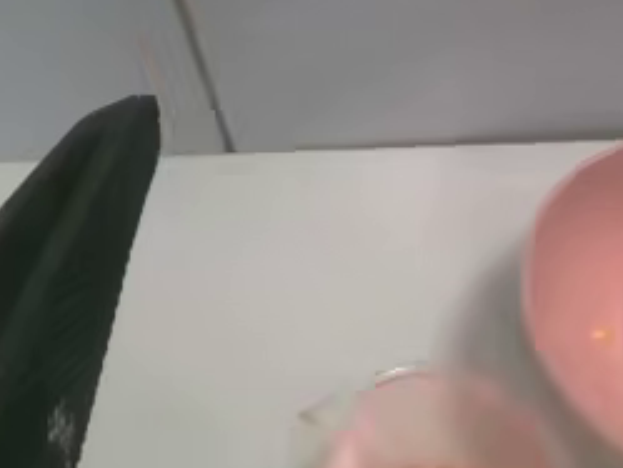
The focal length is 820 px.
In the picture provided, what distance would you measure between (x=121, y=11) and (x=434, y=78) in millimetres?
148

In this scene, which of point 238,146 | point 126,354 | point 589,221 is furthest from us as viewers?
point 238,146

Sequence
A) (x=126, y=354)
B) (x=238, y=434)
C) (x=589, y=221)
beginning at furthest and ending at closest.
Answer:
1. (x=126, y=354)
2. (x=238, y=434)
3. (x=589, y=221)

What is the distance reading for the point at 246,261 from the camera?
1.337ft

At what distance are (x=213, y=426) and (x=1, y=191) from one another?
0.622ft

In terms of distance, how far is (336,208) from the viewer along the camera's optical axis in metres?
0.416

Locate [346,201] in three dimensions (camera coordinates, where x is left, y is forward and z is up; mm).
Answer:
(-19, 417, 17)

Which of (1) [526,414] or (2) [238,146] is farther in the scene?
(2) [238,146]

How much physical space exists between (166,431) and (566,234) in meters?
0.191

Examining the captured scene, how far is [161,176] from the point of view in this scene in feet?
1.456

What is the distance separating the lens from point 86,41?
1.251 feet

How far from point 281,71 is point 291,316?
11.7 centimetres

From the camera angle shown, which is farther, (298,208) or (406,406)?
(298,208)

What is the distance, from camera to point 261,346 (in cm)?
38.2

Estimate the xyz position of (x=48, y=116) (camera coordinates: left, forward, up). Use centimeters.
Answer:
(13.6, 42.9, 6.2)

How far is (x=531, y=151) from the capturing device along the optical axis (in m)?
0.415

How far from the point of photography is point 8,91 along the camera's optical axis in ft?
1.365

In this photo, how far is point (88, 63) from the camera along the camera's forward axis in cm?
39.4

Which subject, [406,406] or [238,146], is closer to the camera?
[406,406]

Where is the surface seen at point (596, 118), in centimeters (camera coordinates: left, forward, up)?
(-14.6, 40.2, 5.9)

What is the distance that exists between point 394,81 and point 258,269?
0.370 ft

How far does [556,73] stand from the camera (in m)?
0.378

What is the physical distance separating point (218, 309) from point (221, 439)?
6.3 cm
